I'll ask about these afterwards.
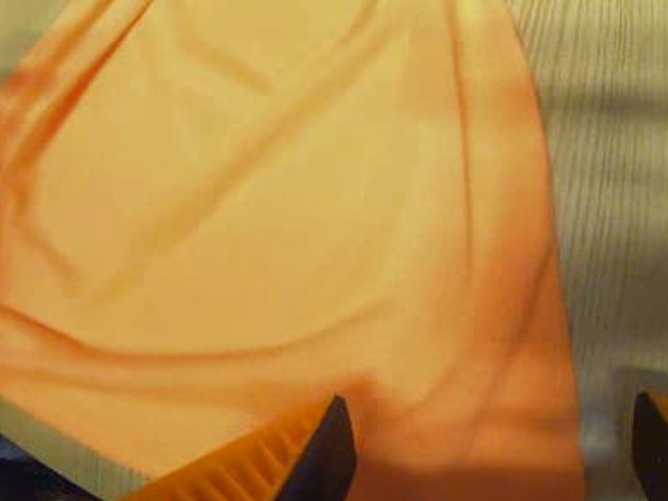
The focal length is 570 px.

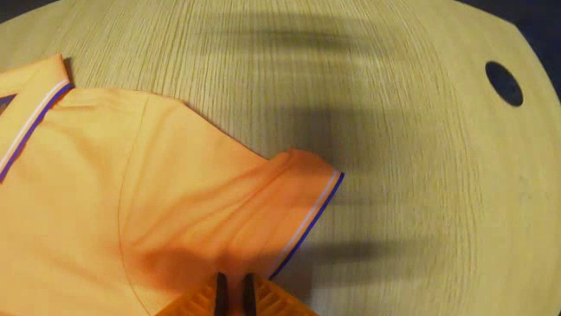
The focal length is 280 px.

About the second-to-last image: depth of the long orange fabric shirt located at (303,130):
8 in
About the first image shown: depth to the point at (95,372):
8 in
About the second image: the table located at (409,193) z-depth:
6 in
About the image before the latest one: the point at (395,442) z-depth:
6 in
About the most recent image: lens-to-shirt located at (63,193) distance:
5 in
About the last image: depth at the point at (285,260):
6 in
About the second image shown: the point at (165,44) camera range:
7 in
